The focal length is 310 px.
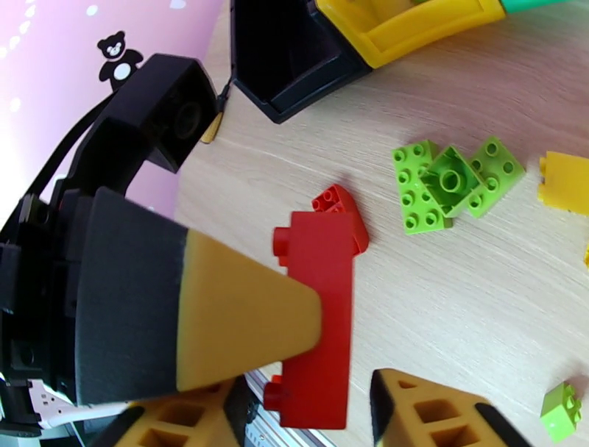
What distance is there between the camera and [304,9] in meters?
0.296

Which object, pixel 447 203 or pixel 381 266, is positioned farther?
pixel 381 266

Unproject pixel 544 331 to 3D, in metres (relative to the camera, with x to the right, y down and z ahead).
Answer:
(0.163, 0.068, 0.151)

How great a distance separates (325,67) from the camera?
8.94 inches

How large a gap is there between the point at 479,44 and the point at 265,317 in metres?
0.237

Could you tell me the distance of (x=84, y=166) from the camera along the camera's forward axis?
0.098 m

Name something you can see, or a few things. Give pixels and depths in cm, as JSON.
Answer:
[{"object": "yellow bin", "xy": [412, 26], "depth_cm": 16.9}]

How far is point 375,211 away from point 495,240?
0.345 feet

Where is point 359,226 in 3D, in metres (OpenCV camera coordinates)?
(0.046, -0.004, 0.258)

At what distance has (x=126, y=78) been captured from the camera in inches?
17.73

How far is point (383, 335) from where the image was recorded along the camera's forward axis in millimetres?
251

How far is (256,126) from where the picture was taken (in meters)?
0.369

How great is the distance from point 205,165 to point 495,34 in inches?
17.40

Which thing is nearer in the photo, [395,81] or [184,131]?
[184,131]

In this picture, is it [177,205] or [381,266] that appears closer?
[381,266]

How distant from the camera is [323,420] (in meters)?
0.075

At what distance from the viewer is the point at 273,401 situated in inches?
3.01

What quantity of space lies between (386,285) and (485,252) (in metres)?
0.089
